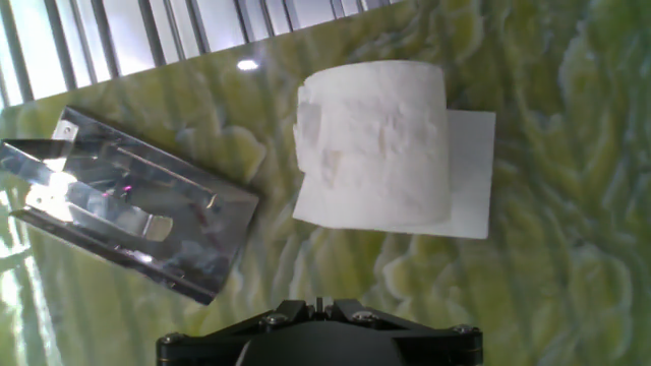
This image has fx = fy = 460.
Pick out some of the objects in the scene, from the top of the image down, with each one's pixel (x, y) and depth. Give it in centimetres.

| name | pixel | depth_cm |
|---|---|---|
| white toilet paper roll | [373, 137] | 29.9 |
| white paper sheet | [471, 141] | 39.8 |
| shiny metal bracket | [108, 205] | 30.5 |

